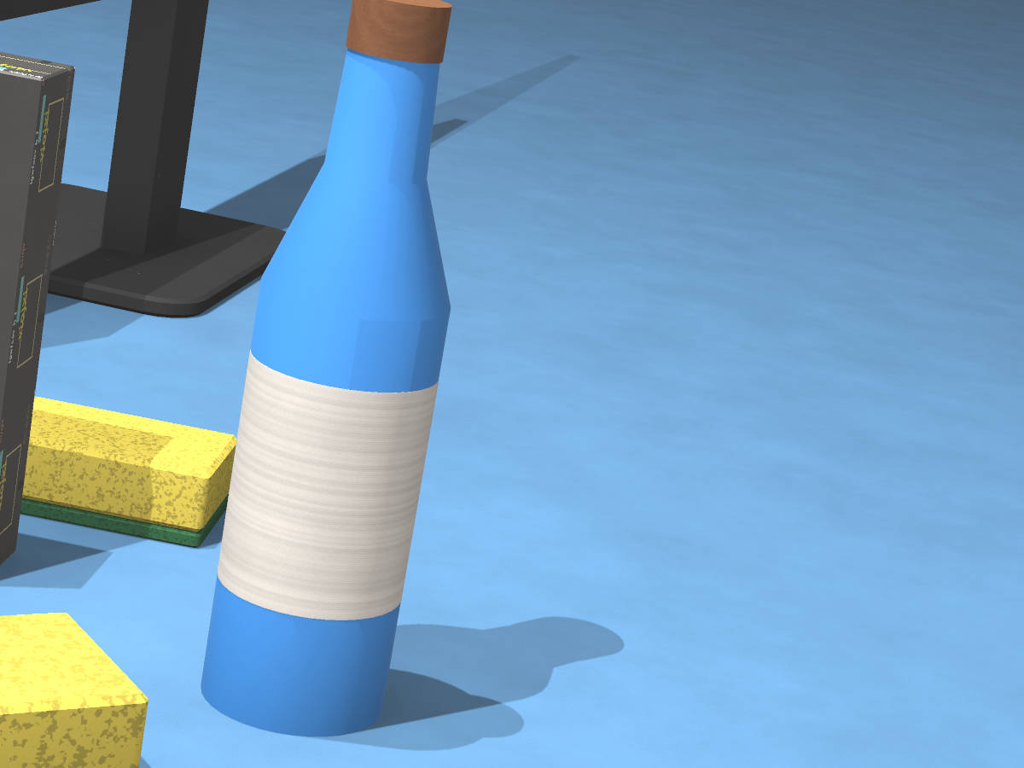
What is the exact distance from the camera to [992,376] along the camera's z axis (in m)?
1.399

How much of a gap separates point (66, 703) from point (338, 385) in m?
0.127

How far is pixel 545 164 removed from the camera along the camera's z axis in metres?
1.841

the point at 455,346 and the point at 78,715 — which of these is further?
the point at 455,346

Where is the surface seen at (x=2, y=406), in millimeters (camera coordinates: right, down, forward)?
(-173, 8, 803)

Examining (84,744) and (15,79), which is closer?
(84,744)

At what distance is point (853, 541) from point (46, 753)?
1.556 feet

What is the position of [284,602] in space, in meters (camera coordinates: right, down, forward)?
(-0.071, 0.068, 0.734)

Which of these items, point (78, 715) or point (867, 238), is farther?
point (867, 238)

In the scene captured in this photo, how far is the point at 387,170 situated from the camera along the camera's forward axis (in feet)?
2.338

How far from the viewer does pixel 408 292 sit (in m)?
0.716

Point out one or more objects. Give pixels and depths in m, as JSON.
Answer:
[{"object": "bottle", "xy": [338, 404], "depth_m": 0.717}]

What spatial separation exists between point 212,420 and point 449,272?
1.272ft

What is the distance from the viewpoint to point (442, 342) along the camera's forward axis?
735 mm

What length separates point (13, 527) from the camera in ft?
2.776

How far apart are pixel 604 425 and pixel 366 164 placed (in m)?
0.458

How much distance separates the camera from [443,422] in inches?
43.66

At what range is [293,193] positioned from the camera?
1.565 metres
